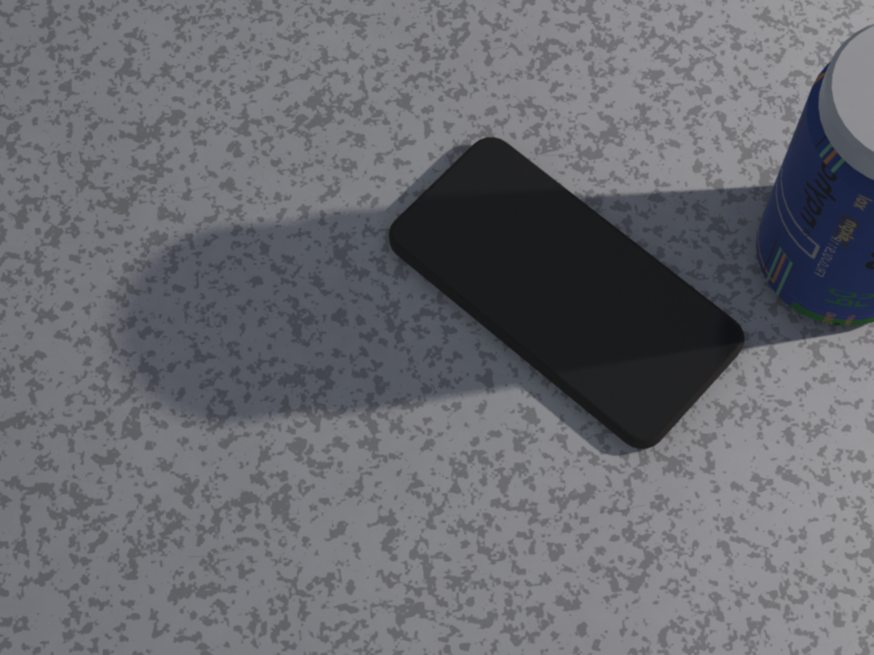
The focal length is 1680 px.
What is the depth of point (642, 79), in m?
0.757
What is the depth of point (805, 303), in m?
0.695
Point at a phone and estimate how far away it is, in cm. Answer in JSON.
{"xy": [567, 291], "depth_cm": 70.6}
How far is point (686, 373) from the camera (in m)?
0.691
